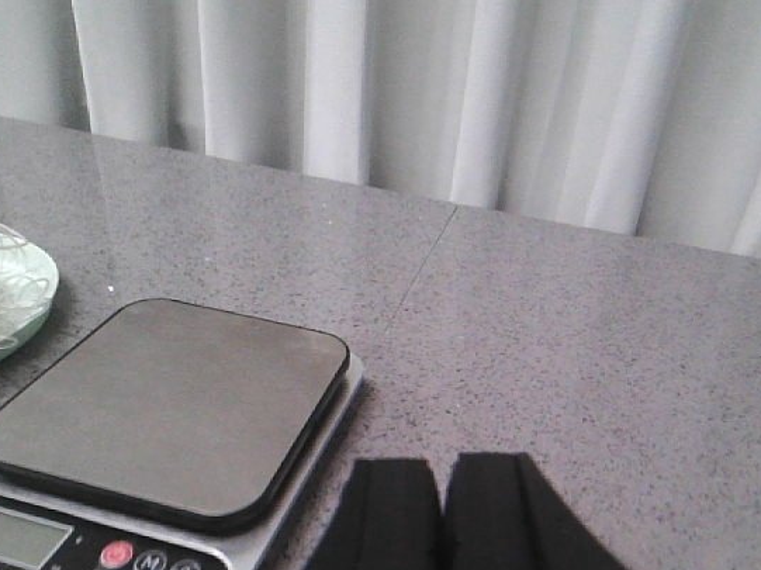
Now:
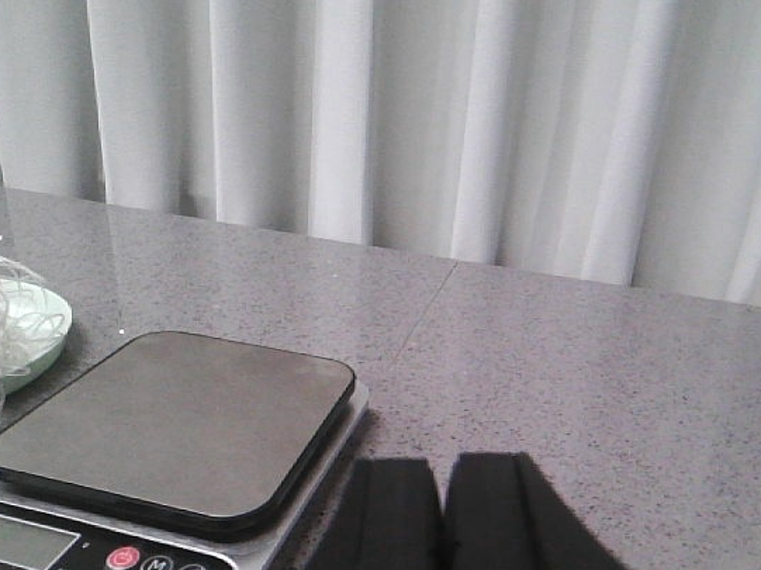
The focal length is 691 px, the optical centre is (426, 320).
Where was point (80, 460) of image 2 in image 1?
[69, 451]
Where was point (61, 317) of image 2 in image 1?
[46, 281]
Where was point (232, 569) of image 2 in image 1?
[226, 566]
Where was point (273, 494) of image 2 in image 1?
[266, 488]
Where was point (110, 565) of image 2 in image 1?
[103, 561]
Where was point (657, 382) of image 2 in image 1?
[656, 348]
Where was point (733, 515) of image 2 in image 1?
[724, 498]
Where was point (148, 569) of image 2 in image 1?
[141, 566]
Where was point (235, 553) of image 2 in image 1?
[229, 548]
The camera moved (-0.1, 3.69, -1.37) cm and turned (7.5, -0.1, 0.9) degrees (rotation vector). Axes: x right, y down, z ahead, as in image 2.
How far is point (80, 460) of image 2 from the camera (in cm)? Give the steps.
Same point in image 1: (69, 451)
Lens distortion: small
Corrected for the turn = (69, 451) rotated by (-7.5, 0.1, -0.9) degrees = (61, 553)
Parallax in y = 553 - 460 = 93 px
Pixels from centre = 553 - 320 = 233 px
Depth = (focal length × move down - pixels from centre × move ahead) / parallax = (691 × 3.69 - 233 × (-1.37)) / 93 = (2549.79 - (-319.21)) / 93 = 2869 / 93 = 30.8 cm
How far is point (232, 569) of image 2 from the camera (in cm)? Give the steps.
Same point in image 1: (226, 566)
Lens distortion: small
Corrected for the turn = (226, 566) rotated by (-7.5, 0.1, -0.9) degrees = (220, 677)
Parallax in y = 677 - 569 = 108 px
Pixels from centre = 677 - 320 = 357 px
Depth = (focal length × move down - pixels from centre × move ahead) / parallax = (691 × 3.69 - 357 × (-1.37)) / 108 = (2549.79 - (-489.09)) / 108 = 3038.88 / 108 = 28.1 cm
